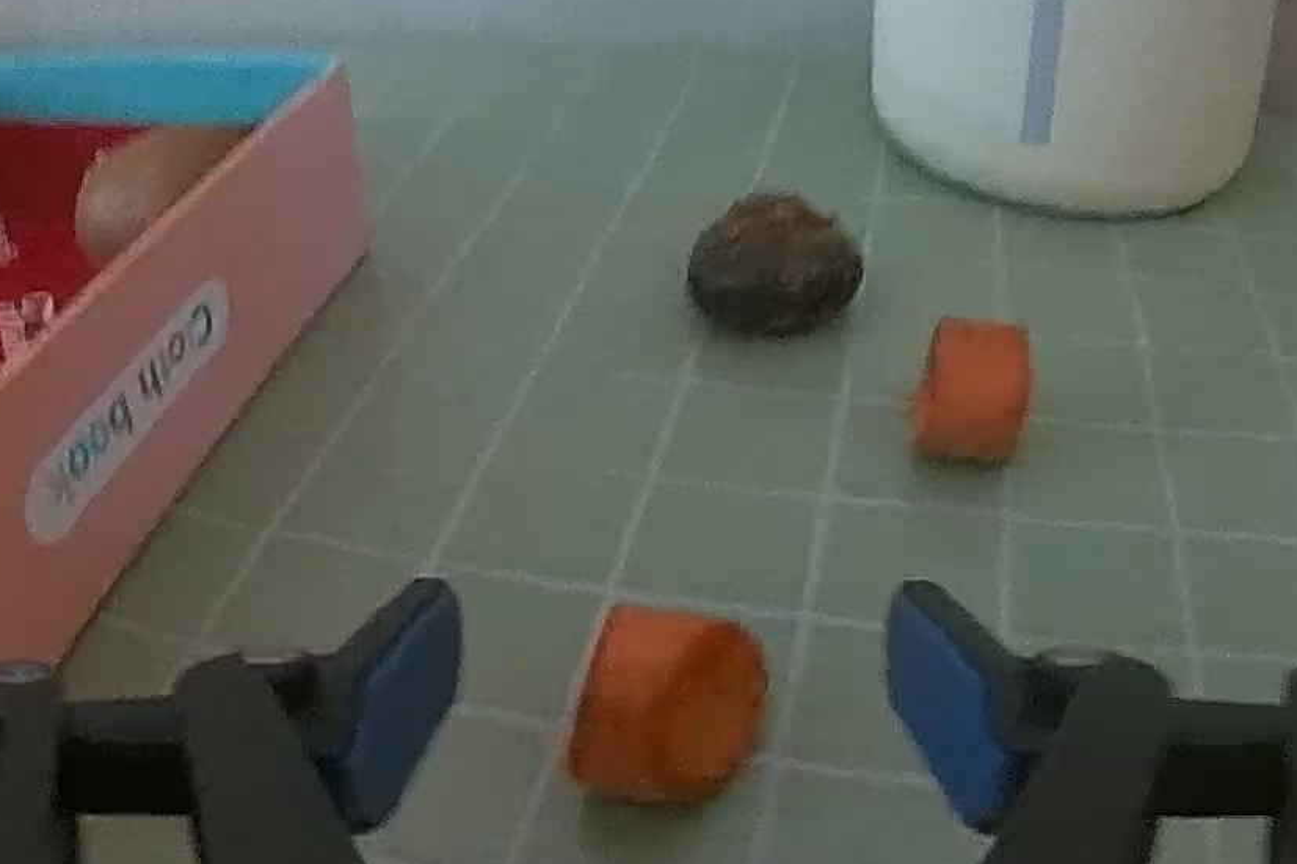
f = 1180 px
i want the orange carrot chunk at (672, 698) where the dark fruit at (767, 273) is. how far left/right, up/down and forward/back in camera terms?
[a] 22 millimeters to the right, 68 millimeters up, 112 millimeters forward
[b] 22 millimeters to the left, 68 millimeters down, 112 millimeters forward
[c] 22 millimeters to the right, 68 millimeters down, 112 millimeters forward
[d] 22 millimeters to the left, 68 millimeters up, 112 millimeters forward
a
Estimate the width of the dark fruit at (767, 273): is it below 20 millimeters?
[a] Yes
[b] No
b
